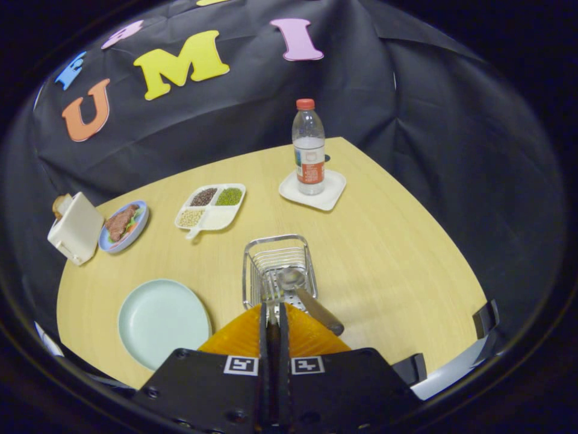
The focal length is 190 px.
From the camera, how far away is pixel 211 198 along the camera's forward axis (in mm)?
447

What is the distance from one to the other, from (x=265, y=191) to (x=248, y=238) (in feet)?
0.537

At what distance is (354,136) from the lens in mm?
757

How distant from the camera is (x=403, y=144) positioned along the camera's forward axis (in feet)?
2.286

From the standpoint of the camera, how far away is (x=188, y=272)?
11.86 inches

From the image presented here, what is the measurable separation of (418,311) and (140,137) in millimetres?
1007

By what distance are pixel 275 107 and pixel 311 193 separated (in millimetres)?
500

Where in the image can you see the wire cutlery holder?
(279, 265)

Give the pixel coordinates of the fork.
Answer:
(271,295)

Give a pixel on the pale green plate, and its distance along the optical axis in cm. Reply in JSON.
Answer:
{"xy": [162, 322], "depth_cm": 21.7}

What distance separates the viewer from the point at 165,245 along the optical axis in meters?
0.355

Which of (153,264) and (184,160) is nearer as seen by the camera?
(153,264)

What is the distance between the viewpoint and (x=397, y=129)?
0.682 meters

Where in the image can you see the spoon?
(304,292)

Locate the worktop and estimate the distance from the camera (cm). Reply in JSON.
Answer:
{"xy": [394, 265], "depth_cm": 27.6}

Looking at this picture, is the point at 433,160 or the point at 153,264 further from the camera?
the point at 433,160

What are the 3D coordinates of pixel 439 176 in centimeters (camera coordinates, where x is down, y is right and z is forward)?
(-18.8, 60.9, 58.4)

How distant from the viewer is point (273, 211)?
408mm

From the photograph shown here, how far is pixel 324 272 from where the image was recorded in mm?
283

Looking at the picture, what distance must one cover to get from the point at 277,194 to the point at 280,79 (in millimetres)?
554

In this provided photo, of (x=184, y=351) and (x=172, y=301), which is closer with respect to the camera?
(x=184, y=351)

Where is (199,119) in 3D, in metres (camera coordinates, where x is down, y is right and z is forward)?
(-0.434, -0.335, 0.592)
